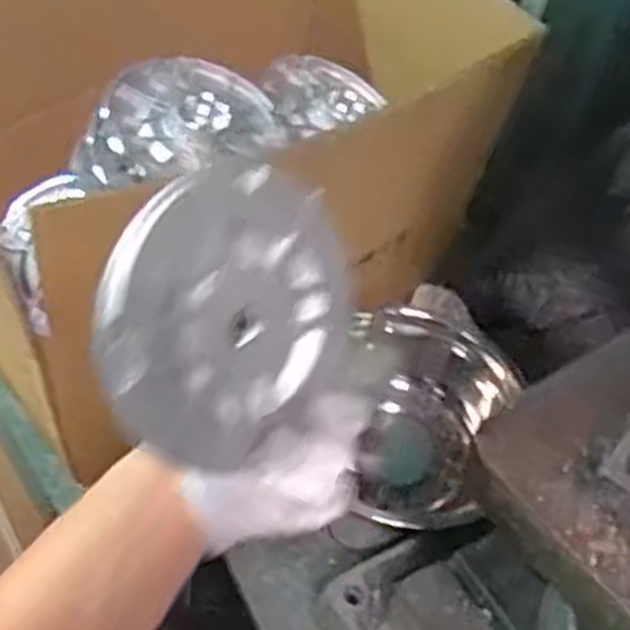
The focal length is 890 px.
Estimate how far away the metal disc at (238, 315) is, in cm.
39.8
